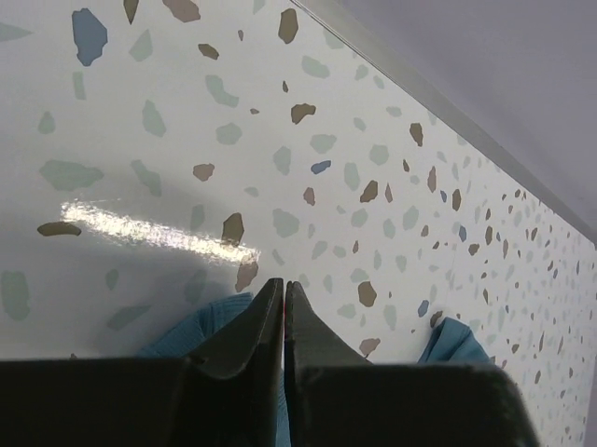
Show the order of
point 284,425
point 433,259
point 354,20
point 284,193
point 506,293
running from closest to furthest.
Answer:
point 284,425
point 284,193
point 354,20
point 433,259
point 506,293

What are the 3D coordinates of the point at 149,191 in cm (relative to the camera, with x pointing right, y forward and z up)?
(-6.9, 16.2, 1.6)

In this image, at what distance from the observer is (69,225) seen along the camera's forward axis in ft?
0.472

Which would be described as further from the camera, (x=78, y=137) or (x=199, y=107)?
(x=199, y=107)

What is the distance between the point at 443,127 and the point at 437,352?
18.5 centimetres

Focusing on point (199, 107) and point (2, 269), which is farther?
point (199, 107)

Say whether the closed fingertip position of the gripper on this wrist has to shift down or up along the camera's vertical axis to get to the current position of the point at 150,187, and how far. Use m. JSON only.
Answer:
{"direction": "up", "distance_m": 0.042}

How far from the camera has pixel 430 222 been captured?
29.4cm

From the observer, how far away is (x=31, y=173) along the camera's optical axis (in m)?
0.135

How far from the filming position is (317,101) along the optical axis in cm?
21.6

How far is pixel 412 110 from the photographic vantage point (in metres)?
0.271

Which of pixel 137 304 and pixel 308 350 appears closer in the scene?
pixel 308 350

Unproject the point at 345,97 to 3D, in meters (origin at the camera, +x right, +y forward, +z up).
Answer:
(0.026, 0.230, 0.082)

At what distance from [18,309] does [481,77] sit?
308 mm

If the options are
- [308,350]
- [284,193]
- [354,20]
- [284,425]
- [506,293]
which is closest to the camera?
[284,425]

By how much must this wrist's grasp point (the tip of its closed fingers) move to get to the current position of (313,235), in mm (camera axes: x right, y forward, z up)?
(14, 72, 19)

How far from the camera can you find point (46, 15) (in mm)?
135

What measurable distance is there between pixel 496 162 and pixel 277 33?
266 mm

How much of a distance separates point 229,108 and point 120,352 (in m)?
0.125

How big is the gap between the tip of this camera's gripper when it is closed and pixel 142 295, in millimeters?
66

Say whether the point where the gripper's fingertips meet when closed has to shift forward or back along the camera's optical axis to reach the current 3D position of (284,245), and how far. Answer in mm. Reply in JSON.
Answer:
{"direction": "forward", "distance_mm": 60}

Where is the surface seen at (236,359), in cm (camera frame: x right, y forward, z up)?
(-1.3, 7.1, -2.6)

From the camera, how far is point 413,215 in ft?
0.918

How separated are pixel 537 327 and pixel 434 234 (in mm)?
267

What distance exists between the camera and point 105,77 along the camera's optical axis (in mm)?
148

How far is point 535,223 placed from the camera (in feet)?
1.397

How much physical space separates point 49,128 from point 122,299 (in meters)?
0.075
